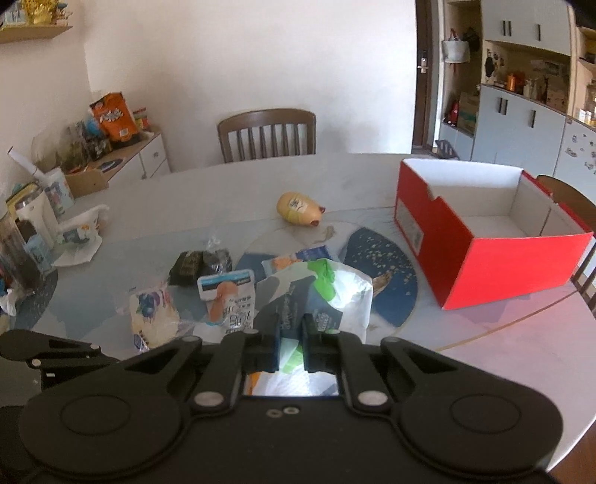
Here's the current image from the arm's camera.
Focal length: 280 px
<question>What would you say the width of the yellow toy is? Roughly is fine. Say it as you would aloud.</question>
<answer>five centimetres</answer>
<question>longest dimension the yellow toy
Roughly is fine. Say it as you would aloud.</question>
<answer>eight centimetres</answer>
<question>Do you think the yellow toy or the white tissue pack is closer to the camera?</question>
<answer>the white tissue pack</answer>
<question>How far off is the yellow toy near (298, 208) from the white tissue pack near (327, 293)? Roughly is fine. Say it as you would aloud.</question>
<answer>twenty-eight centimetres</answer>
